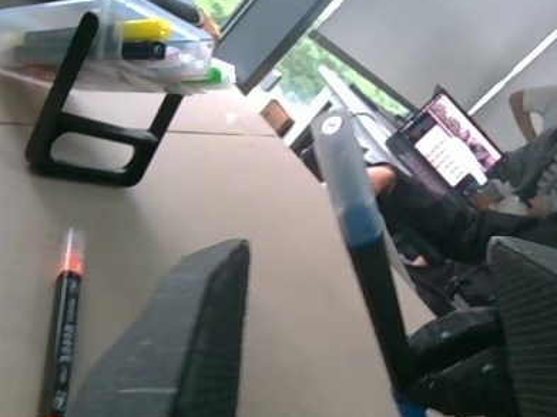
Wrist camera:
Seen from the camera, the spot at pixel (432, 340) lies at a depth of 196 mm.
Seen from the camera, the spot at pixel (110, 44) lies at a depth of 300 mm.
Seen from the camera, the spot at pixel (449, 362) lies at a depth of 193 mm.
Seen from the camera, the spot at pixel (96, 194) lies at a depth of 357 mm.
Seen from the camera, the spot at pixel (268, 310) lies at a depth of 398 mm.
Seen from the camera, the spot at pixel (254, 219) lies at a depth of 489 mm.
